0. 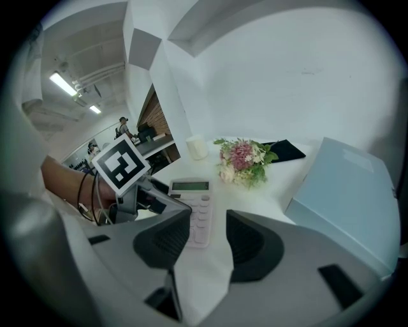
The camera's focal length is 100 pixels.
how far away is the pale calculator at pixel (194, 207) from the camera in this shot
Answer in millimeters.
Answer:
192mm
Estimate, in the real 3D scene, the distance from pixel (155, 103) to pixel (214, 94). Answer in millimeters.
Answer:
1246mm
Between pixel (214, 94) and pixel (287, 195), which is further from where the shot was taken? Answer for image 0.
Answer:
pixel (214, 94)
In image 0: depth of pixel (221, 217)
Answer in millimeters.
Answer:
185mm
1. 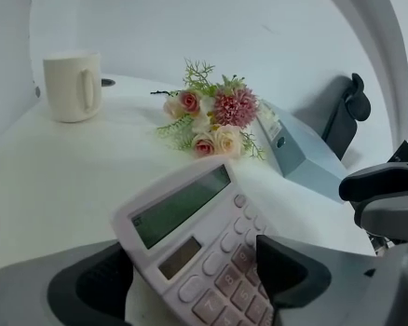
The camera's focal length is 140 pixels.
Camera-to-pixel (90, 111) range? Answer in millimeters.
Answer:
170mm
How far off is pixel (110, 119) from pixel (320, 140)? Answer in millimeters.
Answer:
598mm
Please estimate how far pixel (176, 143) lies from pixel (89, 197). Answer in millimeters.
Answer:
134mm
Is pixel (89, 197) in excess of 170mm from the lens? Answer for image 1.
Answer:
nope
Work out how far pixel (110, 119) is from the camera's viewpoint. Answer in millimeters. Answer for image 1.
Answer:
198mm
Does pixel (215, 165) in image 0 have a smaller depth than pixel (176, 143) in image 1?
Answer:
nope
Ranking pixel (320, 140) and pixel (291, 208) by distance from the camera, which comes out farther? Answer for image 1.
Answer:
pixel (320, 140)
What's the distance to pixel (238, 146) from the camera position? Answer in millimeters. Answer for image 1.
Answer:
183mm
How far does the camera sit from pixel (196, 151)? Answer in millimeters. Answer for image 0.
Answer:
410mm
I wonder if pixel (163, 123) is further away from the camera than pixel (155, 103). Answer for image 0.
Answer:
yep
